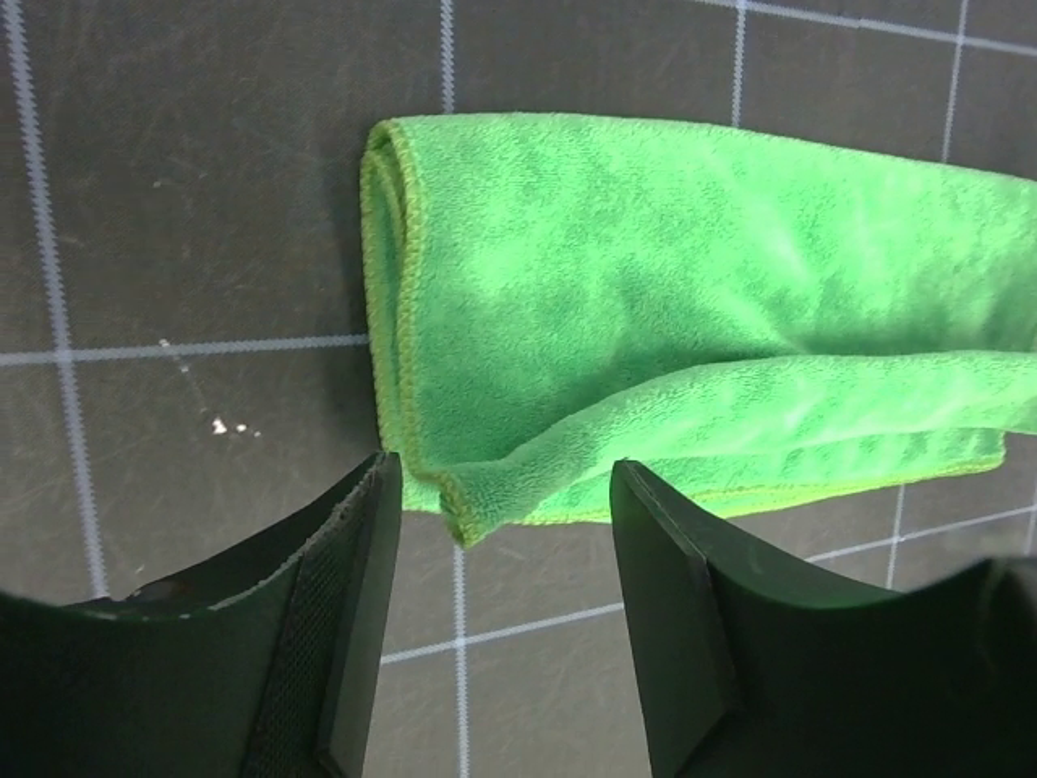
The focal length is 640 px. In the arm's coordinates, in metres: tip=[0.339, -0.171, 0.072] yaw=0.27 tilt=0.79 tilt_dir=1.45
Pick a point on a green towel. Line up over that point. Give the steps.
Green towel: at (786, 323)
Where the gripper would land: (488, 457)
Gap right in the picture ≈ 0.121 m
Gap up in the picture ≈ 0.030 m
Picture right, in the arm's axes = (cos(yaw), sin(yaw)) = (cos(0.27), sin(0.27)) = (0.964, 0.267)
Picture up, in the arm's axes = (-sin(yaw), cos(yaw)) = (-0.267, 0.964)
Move = gap right · picture right + gap up · picture up = 0.121 · (0.964, 0.267) + 0.030 · (-0.267, 0.964) = (0.109, 0.061) m
New position = tip + move = (0.339, -0.171) + (0.109, 0.061) = (0.448, -0.110) m
Distance to move = √(0.109² + 0.061²) = 0.125 m
Already lined up (within 0.02 m)? 0.125 ≥ 0.02, so no
